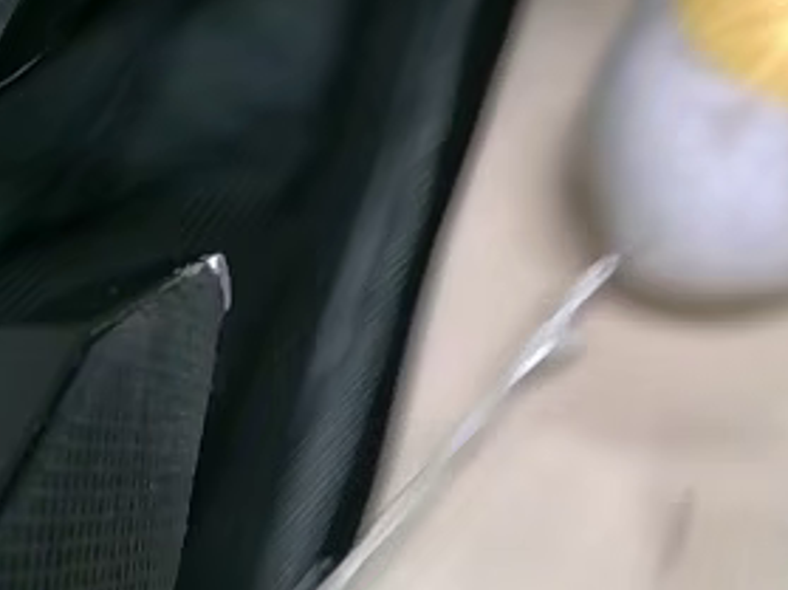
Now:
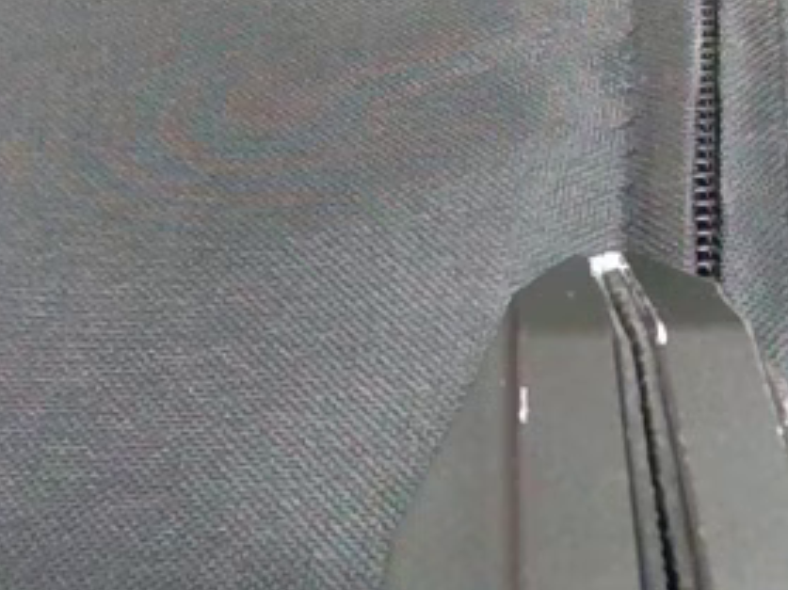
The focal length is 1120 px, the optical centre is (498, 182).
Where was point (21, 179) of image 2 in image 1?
out of view
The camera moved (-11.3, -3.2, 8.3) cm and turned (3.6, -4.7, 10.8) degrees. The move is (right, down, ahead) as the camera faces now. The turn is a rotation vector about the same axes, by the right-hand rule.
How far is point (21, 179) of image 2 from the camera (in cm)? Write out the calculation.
Match in image 1: out of view, so can't triangulate
Depth ≈ 13.1 cm
